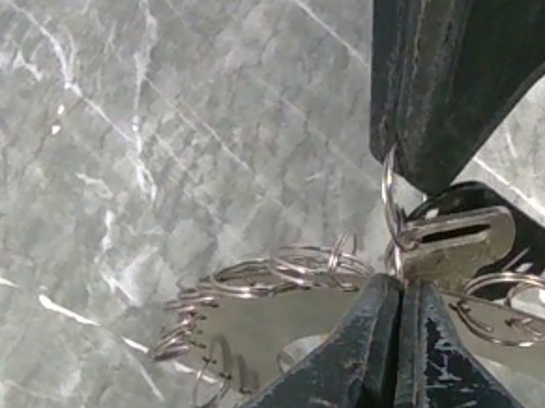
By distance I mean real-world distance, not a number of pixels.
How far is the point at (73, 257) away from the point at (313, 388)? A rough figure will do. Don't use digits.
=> Twenty-seven centimetres
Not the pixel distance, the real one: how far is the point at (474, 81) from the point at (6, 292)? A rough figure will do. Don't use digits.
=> Twenty-six centimetres
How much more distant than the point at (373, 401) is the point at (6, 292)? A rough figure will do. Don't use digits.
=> Twenty-six centimetres
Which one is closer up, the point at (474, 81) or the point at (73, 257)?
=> The point at (474, 81)
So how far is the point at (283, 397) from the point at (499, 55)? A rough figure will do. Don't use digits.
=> Seven centimetres
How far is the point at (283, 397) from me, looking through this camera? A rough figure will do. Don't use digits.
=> Nine centimetres
